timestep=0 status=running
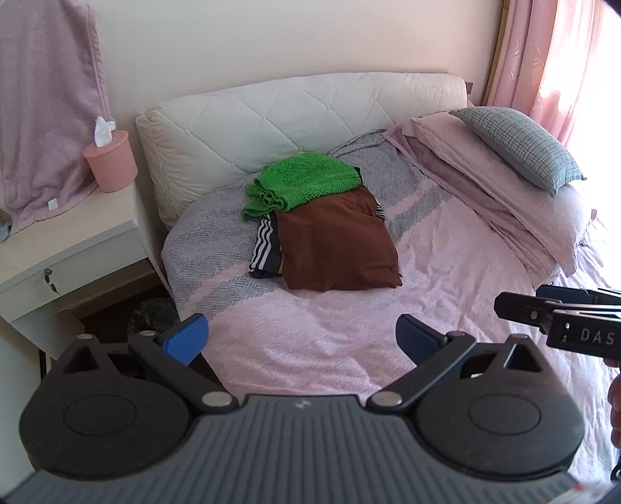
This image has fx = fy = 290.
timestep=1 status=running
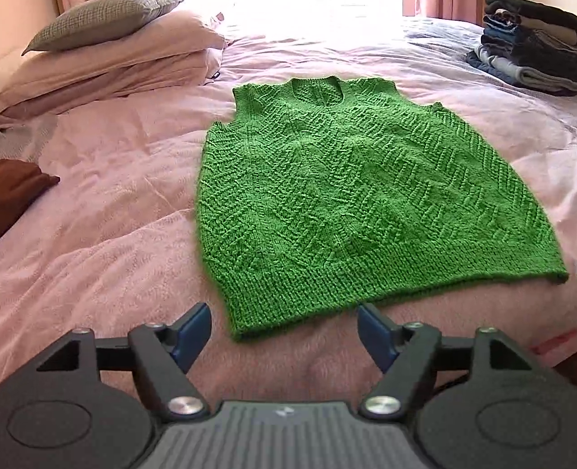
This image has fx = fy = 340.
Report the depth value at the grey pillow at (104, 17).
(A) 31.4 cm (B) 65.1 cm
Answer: B
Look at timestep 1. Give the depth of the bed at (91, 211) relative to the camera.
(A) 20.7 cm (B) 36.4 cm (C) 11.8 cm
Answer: B
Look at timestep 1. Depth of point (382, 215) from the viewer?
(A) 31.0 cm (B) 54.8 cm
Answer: A
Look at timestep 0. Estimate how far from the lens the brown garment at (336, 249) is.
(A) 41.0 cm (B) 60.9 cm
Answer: B
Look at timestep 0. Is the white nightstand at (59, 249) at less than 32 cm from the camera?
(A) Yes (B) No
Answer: B
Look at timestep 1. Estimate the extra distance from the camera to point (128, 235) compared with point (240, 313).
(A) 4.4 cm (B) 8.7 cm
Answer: B
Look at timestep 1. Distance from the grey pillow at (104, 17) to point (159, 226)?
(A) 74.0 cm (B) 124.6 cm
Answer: A
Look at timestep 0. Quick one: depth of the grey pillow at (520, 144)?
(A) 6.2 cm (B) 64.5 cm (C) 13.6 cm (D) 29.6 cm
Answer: B
